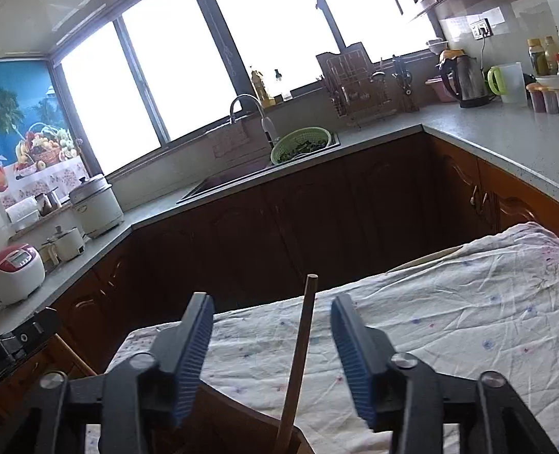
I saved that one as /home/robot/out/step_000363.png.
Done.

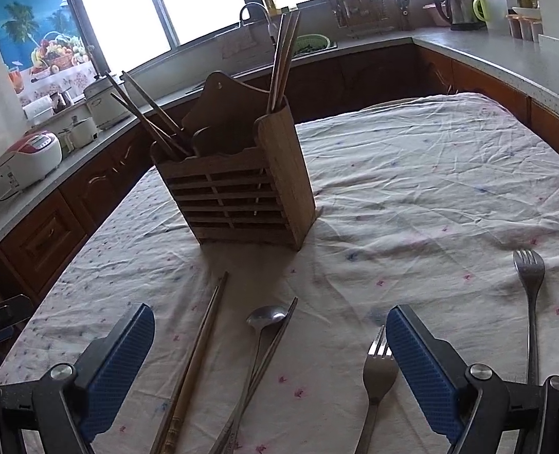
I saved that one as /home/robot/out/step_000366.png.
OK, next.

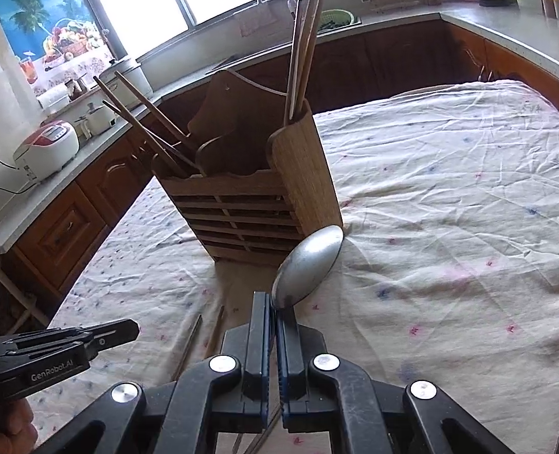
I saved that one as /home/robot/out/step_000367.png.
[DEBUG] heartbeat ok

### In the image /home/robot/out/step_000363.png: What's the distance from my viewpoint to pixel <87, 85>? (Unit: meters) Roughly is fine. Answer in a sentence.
Seen from the camera, pixel <87, 85> lies at a depth of 1.9 m.

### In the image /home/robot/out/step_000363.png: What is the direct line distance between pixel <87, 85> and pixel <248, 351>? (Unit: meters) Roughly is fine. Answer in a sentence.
The Euclidean distance from pixel <87, 85> to pixel <248, 351> measures 2.4 m.

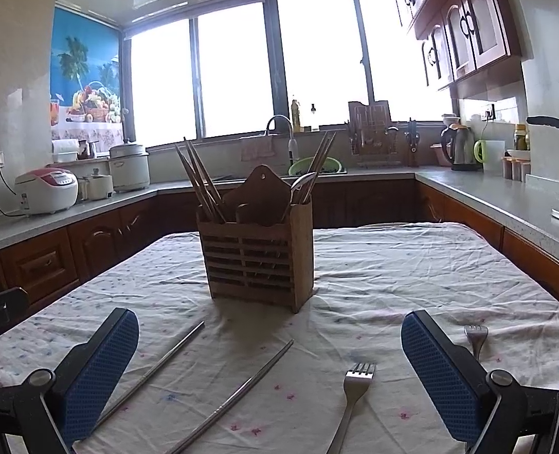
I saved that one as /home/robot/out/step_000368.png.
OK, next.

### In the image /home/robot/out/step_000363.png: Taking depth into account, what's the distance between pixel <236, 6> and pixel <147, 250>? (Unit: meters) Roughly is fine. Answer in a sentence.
As the crow flies, pixel <236, 6> to pixel <147, 250> is 1.6 m.

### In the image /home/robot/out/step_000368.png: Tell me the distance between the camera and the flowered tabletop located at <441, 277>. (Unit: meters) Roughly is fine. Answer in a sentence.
The depth at the flowered tabletop located at <441, 277> is 0.4 m.

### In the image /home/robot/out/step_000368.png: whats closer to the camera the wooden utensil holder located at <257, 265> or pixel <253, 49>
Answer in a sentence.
For the wooden utensil holder located at <257, 265> versus pixel <253, 49>, closer to the camera is the wooden utensil holder located at <257, 265>.

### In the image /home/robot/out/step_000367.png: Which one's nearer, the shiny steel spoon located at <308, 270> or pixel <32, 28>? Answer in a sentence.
Of pixel <32, 28> and the shiny steel spoon located at <308, 270>, the one nearer the lens is the shiny steel spoon located at <308, 270>.

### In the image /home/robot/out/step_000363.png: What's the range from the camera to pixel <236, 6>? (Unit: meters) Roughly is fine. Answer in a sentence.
The range from the camera to pixel <236, 6> is 1.7 m.

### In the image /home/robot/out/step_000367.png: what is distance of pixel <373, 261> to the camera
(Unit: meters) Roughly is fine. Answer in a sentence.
The camera's distance to pixel <373, 261> comes out to 0.3 m.

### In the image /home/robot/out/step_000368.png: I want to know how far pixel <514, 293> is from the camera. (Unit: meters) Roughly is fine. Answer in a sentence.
Looking through the camera, pixel <514, 293> is about 0.3 m away.

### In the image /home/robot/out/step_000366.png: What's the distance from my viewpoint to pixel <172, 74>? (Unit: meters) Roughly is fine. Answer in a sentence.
Measured from the camera, pixel <172, 74> is 1.9 m away.

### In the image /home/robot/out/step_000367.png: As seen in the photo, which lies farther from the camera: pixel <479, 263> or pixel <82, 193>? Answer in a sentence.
Between pixel <479, 263> and pixel <82, 193>, the more distant from the lens is pixel <82, 193>.

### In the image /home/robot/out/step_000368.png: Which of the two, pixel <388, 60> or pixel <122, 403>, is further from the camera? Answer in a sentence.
Of pixel <388, 60> and pixel <122, 403>, the more remote from the camera is pixel <388, 60>.

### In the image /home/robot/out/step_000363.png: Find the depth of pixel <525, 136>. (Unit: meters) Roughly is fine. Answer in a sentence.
The photo places pixel <525, 136> at a depth of 0.6 m.

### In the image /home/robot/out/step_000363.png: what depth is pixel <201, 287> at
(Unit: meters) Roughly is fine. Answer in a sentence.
Pixel <201, 287> lies at roughly 1.6 m from the camera.

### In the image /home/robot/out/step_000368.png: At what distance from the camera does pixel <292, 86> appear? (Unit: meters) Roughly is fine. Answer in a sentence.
Pixel <292, 86> is at a depth of 2.2 m.

